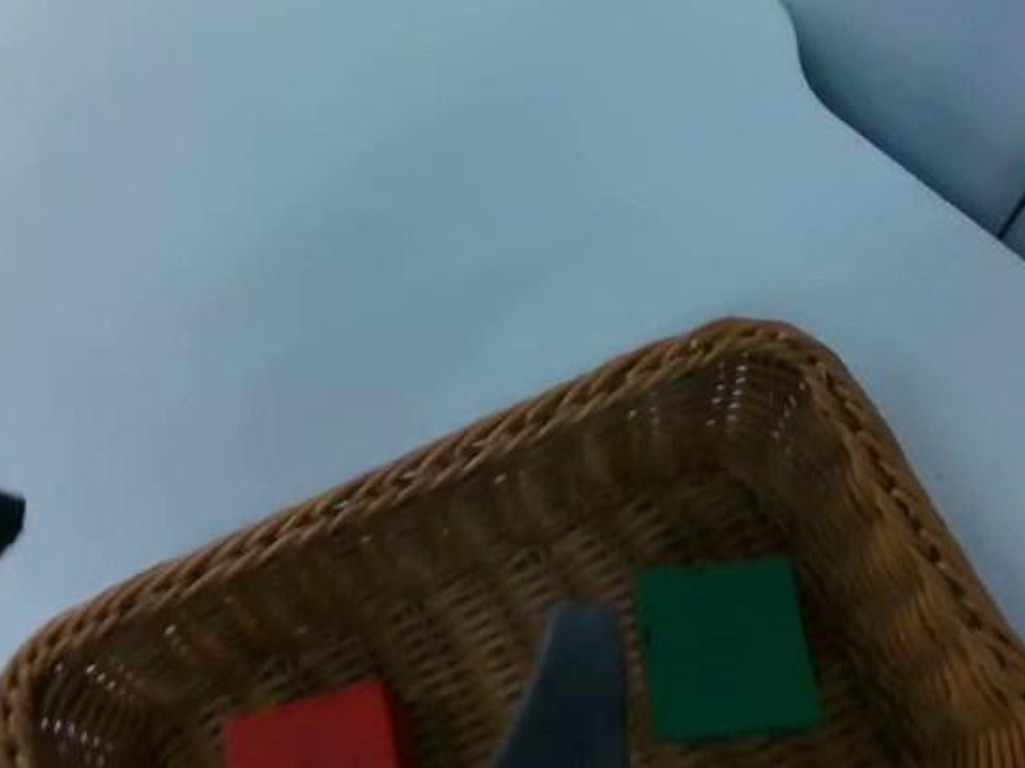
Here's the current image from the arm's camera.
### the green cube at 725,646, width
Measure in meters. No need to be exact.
It measures about 0.05 meters.

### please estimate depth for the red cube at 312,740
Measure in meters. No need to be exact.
Maybe 0.34 meters.

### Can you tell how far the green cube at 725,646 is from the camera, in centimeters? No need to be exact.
Somewhere near 35 centimeters.

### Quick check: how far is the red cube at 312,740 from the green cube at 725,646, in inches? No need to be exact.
About 5 inches.

